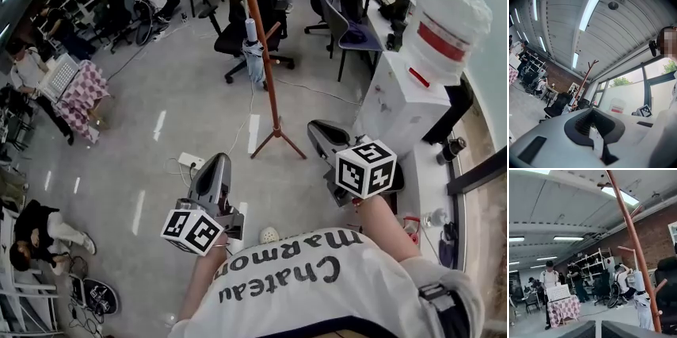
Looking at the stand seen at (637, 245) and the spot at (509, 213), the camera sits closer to the stand seen at (637, 245).
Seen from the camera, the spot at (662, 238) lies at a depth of 3.34 meters.
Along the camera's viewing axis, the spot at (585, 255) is 5.67 meters out.
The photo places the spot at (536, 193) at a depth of 2.15 meters.
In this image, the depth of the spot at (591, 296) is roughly 5.23 meters.
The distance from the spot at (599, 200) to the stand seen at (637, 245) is 2.83 meters.
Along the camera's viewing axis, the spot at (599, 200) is 2.99 meters out.
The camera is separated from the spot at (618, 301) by 3.35 meters.
